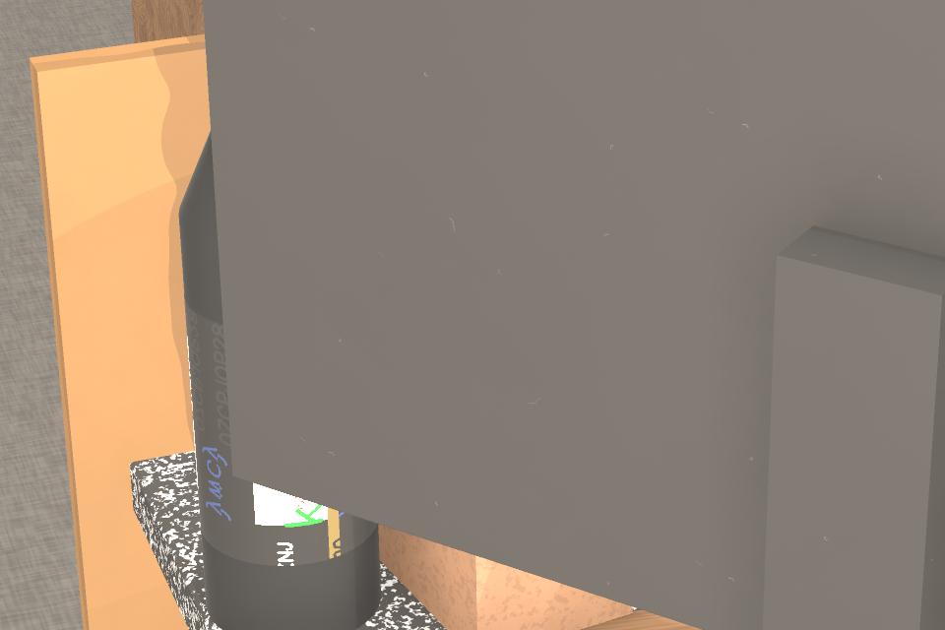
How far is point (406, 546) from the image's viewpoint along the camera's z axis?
1185mm

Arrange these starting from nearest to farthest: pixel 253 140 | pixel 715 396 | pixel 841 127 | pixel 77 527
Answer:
pixel 841 127
pixel 715 396
pixel 253 140
pixel 77 527

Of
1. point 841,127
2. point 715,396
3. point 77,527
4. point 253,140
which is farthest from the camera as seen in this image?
point 77,527

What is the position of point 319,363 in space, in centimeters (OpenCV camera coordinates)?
(-5.6, 1.8, 100.5)

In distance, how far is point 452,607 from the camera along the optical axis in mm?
1154

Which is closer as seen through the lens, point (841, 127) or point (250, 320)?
point (841, 127)

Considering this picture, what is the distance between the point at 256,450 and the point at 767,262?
250 millimetres

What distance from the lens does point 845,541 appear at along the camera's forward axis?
871 millimetres

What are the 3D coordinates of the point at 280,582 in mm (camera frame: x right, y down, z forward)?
(-80, 111, 1144)

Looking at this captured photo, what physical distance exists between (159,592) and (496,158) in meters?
0.602

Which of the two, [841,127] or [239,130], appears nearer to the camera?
[841,127]

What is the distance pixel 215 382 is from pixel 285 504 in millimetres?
60

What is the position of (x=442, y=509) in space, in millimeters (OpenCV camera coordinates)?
(-11, 71, 999)

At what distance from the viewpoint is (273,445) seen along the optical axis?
3.394 feet

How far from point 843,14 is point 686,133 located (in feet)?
0.239

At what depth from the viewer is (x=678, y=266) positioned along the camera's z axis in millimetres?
898

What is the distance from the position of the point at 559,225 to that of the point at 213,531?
29.5cm

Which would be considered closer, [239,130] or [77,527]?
[239,130]

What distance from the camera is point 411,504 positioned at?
3.303ft

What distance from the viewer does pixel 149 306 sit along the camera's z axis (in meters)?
1.388

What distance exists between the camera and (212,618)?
117.7 cm

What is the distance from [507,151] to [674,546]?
0.489 feet

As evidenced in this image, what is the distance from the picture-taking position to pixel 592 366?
934 millimetres
